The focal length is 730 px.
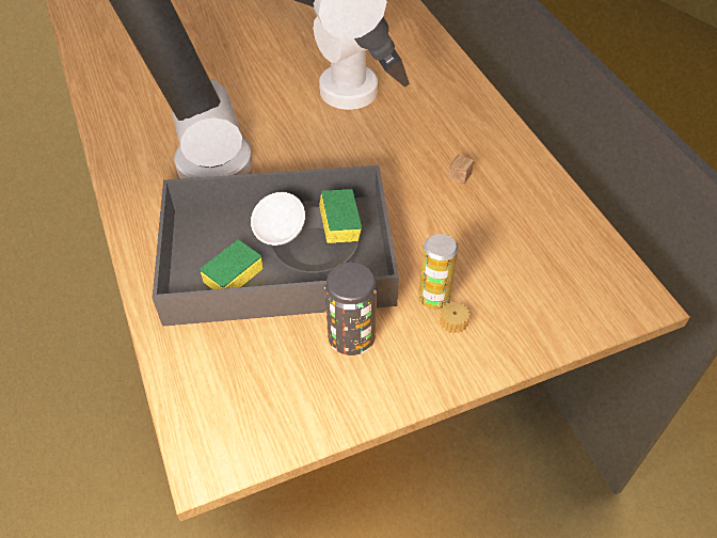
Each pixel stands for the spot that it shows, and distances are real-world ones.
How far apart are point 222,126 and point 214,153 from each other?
0.196 ft

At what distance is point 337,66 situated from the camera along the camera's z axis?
1.470 m

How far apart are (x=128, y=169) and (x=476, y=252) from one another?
0.681 meters

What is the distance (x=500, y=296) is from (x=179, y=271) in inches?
21.39

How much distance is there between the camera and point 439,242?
1.104 m

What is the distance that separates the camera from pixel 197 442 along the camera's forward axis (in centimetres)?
104.3

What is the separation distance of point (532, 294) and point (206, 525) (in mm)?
1072

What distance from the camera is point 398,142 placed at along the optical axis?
145.3cm

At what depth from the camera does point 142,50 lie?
3.781 ft

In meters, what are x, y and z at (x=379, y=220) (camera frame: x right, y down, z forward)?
(0.038, -0.088, 1.314)

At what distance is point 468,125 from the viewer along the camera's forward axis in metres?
1.486

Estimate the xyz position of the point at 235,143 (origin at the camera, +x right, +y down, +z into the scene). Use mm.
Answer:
(-221, -225, 1306)

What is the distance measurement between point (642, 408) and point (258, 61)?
1.154 meters

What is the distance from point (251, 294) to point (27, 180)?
179.2 centimetres

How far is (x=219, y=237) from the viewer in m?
1.288

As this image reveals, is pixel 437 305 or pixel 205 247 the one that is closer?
pixel 437 305

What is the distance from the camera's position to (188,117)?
4.139ft

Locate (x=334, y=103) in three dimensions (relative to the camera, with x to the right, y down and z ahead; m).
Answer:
(-0.050, -0.345, 1.509)

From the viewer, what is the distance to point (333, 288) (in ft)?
3.390

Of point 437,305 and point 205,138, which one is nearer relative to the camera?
point 437,305
